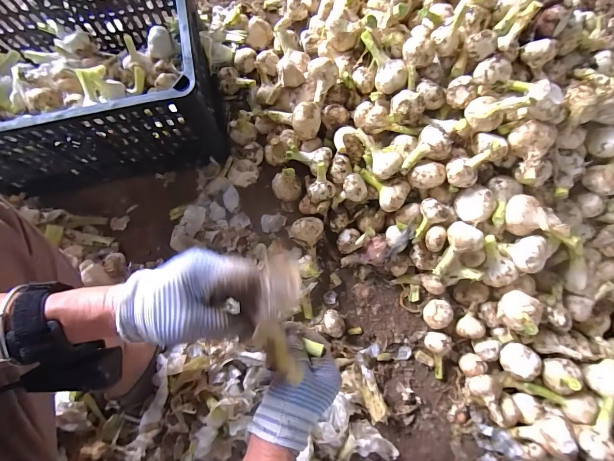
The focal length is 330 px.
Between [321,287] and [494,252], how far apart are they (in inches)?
12.24

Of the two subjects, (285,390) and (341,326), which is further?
(341,326)

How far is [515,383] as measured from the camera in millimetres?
568

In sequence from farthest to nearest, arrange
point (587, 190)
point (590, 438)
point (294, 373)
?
point (587, 190) → point (590, 438) → point (294, 373)

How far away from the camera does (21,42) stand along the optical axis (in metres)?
0.625

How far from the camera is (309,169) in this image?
2.071 ft

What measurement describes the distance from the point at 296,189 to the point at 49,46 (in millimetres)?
569

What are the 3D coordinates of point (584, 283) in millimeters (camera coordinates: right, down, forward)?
(474, 90, 557)

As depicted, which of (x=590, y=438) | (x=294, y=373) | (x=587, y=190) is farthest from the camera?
(x=587, y=190)

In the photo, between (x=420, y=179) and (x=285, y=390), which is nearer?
(x=285, y=390)

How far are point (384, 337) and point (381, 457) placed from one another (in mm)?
195

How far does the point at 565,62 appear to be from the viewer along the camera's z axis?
57.0 cm

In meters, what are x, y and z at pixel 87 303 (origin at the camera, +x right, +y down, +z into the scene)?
(-0.170, 0.056, 0.252)

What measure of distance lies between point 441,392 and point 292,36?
76.9 centimetres

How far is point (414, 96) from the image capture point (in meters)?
0.557

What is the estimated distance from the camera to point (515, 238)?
55.4cm

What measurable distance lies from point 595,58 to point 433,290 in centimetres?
49.4

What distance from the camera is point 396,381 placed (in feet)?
1.955

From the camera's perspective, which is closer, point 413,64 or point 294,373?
point 294,373

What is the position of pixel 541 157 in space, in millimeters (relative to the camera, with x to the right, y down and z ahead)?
(363, -112, 505)

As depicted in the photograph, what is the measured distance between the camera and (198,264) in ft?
0.816

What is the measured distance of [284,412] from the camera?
29.3 centimetres

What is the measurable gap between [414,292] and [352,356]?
0.554 feet
